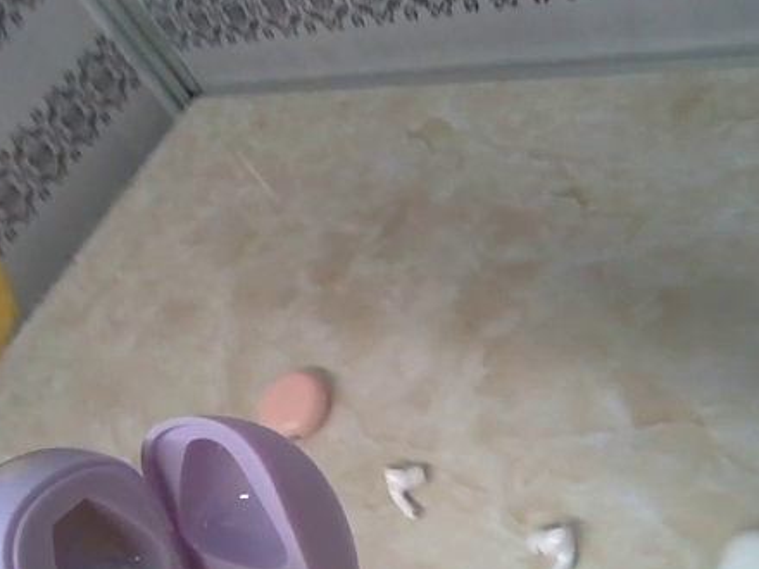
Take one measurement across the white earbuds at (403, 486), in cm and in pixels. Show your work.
Real size: about 2.7 cm
Opposite edges: (400, 508), (408, 461)
Size in the image = sqrt((408 - 400)^2 + (508 - 461)^2) = 48 px
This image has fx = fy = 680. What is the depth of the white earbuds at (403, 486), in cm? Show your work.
Distance = focal length * real size / size in the image = 680 * 2.7 / 48 = 38.3 cm
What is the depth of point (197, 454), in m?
0.097
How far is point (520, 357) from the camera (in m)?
0.396
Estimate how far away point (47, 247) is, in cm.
77.8
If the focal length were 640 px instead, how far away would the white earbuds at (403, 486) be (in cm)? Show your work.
Distance = focal length * real size / size in the image = 640 * 2.7 / 48 = 36.0 cm
